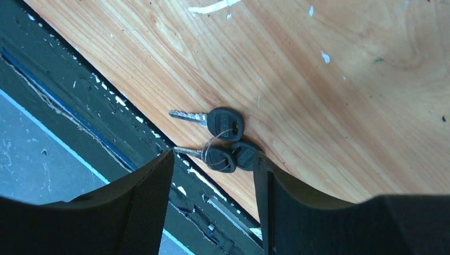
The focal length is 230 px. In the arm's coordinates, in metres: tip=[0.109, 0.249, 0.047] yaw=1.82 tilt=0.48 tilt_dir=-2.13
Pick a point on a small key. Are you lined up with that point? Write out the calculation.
Small key: pixel (224, 119)
Going straight down, the gripper lands at: (228, 134)
Offset right in the picture ≈ -0.003 m
Offset up in the picture ≈ 0.012 m
Picture right, in the arm's axes = (cos(yaw), sin(yaw)) = (cos(1.82), sin(1.82)) = (-0.247, 0.969)
Picture up, in the arm's axes = (-sin(yaw), cos(yaw)) = (-0.969, -0.247)
Move = offset right · picture right + offset up · picture up = -0.003 · (-0.247, 0.969) + 0.012 · (-0.969, -0.247) = (-0.011, -0.006) m
Target = tip + move = (0.109, 0.249) + (-0.011, -0.006) = (0.098, 0.243) m
Length of the move = √((-0.011)² + (-0.006)²) = 0.013 m
Lined up (within 0.02 m)? 0.013 < 0.02, so yes
